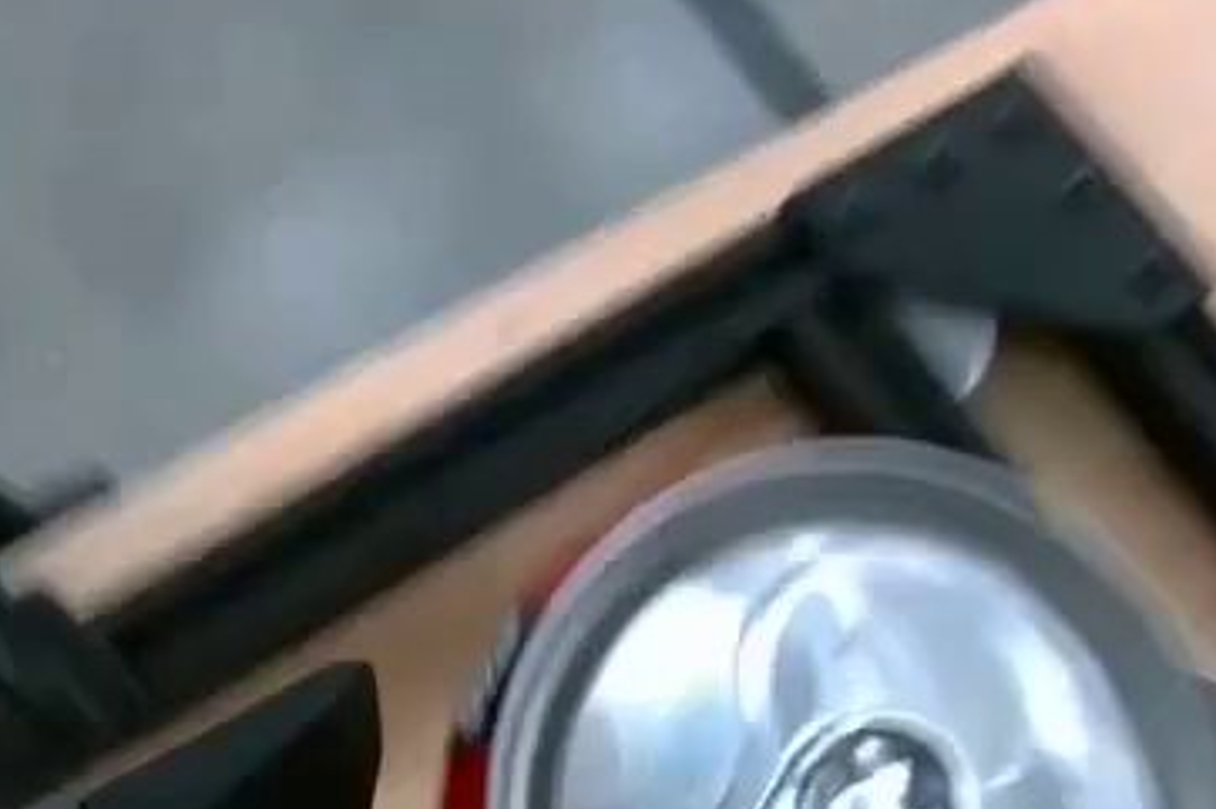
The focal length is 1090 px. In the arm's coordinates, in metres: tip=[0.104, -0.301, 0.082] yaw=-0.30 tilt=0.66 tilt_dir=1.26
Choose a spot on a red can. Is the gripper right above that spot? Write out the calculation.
Red can: pixel (844, 797)
Where the gripper would land: (784, 702)
Offset right in the image ≈ 0.000 m
Offset up in the image ≈ -0.011 m
Image right, in the arm's axes = (cos(yaw), sin(yaw)) = (cos(-0.30), sin(-0.30)) = (0.955, -0.296)
Image up, in the arm's axes = (-sin(yaw), cos(yaw)) = (0.296, 0.955)
Move = offset right × image right + offset up × image up = 0.000 × (0.955, -0.296) + (-0.011) × (0.296, 0.955) = (-0.003, -0.011) m
Goal = tip + move = (0.104, -0.301) + (-0.003, -0.011) = (0.101, -0.312) m
Distance to move = √((-0.003)² + (-0.011)²) = 0.011 m
Lined up (within 0.02 m)? 0.011 < 0.02, so yes
